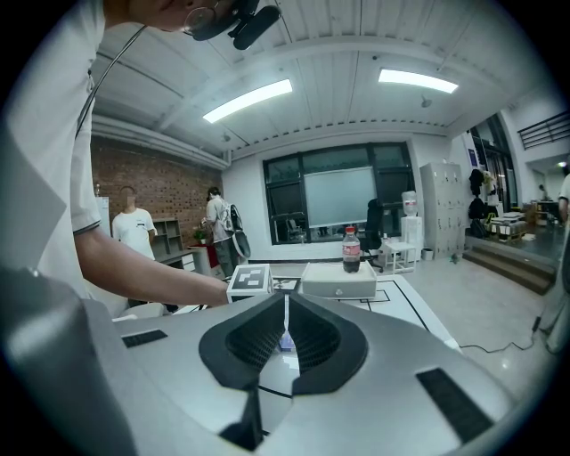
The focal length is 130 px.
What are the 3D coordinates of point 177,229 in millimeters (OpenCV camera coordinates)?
(-1920, 31, 2021)

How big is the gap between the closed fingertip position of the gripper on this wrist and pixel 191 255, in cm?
239.9

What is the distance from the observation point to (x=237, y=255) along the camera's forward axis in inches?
76.39

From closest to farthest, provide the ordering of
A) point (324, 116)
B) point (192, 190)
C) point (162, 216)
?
point (162, 216)
point (324, 116)
point (192, 190)

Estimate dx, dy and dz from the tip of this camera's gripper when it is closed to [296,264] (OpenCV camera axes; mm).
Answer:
(225, 773, 2815)

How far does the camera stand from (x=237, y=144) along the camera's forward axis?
277.3cm

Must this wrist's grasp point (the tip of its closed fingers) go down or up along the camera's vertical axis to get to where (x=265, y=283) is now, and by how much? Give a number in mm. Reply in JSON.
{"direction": "down", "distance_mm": 36}

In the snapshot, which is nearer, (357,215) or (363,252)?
(363,252)

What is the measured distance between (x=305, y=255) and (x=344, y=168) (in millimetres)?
2186

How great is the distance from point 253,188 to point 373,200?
257.0 cm

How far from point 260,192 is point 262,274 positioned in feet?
10.070

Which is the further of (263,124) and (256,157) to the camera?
(256,157)

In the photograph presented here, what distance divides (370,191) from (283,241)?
2.362 m

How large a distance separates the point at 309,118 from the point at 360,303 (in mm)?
2926

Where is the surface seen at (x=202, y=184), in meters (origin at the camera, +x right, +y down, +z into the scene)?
(-1.861, -0.954, 2.663)

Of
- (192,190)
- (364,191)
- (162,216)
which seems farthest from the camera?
(364,191)

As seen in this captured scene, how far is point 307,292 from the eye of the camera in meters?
0.431

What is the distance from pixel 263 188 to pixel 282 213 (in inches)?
30.28

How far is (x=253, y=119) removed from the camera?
2029 mm

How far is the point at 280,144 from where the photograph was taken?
8.906 ft

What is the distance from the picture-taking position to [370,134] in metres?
2.245

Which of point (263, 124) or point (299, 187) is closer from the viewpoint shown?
point (263, 124)

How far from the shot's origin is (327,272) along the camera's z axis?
0.461 m

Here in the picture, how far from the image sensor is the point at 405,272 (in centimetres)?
169.8

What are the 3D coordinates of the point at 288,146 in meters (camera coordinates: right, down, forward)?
(0.041, -1.791, 2.726)

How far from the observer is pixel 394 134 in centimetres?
210.2

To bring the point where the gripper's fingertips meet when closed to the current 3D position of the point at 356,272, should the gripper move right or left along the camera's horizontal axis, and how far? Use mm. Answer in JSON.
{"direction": "right", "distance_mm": 251}
